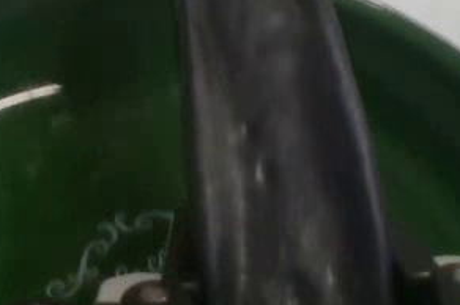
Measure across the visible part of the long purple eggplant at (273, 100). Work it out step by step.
Physical size ≈ 2.9 cm
Endpoints: (188, 113), (357, 89)
Size in pixels = √((357 − 188)² + (113 − 89)²) = 171 px
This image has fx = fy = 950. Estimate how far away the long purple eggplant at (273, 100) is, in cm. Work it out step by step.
Distance from the camera = focal length × physical size ÷ size in pixels = 950 × 2.9 ÷ 171 = 16.1 cm
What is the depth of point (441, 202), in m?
0.264
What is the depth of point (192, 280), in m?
0.155
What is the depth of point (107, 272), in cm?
24.3
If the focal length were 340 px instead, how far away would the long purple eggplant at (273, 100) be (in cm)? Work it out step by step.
Distance from the camera = focal length × physical size ÷ size in pixels = 340 × 2.9 ÷ 171 = 5.8 cm
